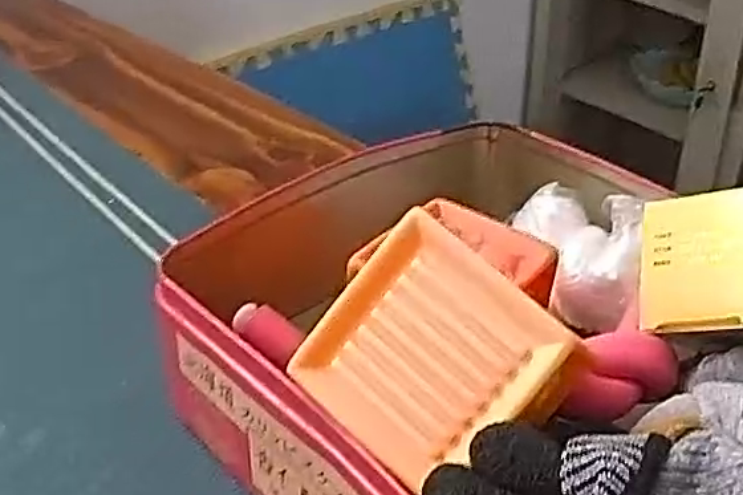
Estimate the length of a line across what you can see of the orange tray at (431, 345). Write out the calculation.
True span ≈ 5.4 cm
Opposite edges: (341, 425), (511, 279)
Span in the image = sqrt((511 - 341)^2 + (425 - 279)^2) = 224 px
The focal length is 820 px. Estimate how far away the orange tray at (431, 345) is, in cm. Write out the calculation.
Depth = focal length * true span / span in the image = 820 * 5.4 / 224 = 19.8 cm
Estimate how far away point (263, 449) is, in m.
0.236
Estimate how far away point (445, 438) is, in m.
0.190
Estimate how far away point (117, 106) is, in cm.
48.1
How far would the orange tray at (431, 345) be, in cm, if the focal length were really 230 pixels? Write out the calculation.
Depth = focal length * true span / span in the image = 230 * 5.4 / 224 = 5.5 cm
